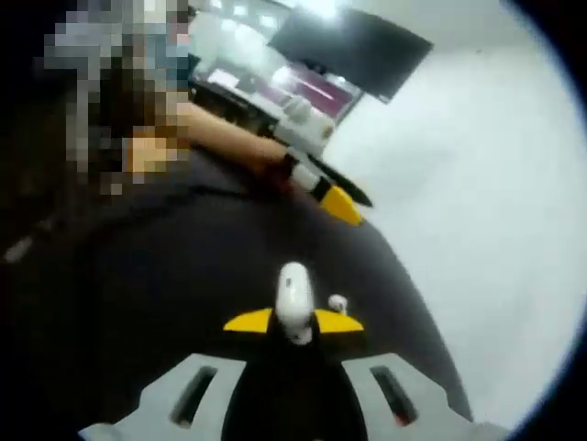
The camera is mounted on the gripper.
Checking: how far is the surface at [417, 315] from my camera right now? (Unit: metres) Leave out the unit. Answer: 0.331
The surface at [376, 114] vs the surface at [304, 118], which is nearer the lens? Answer: surface at [304, 118]
Not the pixel distance, the real one: how far is the surface at [425, 238] from the surface at [212, 161]? (Unit: metres) Leave out the unit. Answer: 0.692
Kindly provide the distance between the surface at [376, 114] and the surface at [304, 118]. (Unit: metres) Leave out the unit. Answer: 1.524
